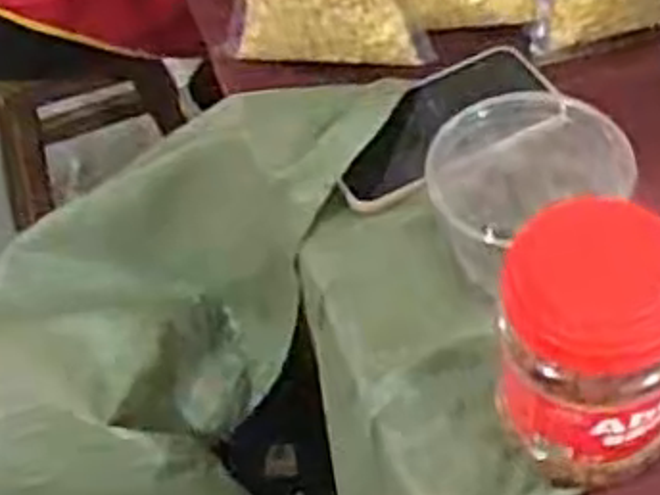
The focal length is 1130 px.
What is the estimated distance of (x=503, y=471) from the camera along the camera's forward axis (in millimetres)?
583

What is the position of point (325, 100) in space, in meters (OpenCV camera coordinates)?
(-0.003, -0.095, 0.734)

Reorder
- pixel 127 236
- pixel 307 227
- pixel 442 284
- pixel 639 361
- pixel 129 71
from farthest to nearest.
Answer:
pixel 129 71, pixel 127 236, pixel 307 227, pixel 442 284, pixel 639 361

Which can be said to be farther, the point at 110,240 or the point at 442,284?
the point at 110,240

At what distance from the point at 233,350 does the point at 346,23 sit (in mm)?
239

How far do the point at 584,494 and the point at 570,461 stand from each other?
0.086 feet

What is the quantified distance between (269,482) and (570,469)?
1.216 ft

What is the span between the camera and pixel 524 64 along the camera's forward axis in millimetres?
772

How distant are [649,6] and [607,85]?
0.058 meters

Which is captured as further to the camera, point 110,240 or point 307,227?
point 110,240

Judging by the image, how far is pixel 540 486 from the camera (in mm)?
573

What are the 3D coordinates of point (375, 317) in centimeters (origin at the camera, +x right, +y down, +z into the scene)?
(2.6, 4.0, 64.7)

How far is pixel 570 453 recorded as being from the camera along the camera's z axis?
557 mm

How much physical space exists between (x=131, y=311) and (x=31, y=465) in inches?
4.78

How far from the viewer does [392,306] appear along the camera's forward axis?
64.8cm

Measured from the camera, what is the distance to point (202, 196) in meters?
0.751

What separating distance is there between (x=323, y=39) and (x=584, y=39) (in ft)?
0.583

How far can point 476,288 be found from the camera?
0.639m

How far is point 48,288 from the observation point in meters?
0.801

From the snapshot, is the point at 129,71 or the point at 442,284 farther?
the point at 129,71

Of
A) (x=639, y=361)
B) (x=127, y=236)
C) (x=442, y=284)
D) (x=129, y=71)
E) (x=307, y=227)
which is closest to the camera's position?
(x=639, y=361)

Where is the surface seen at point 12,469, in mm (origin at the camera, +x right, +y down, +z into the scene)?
(-198, 139, 716)

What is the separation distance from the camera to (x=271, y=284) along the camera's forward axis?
0.761m
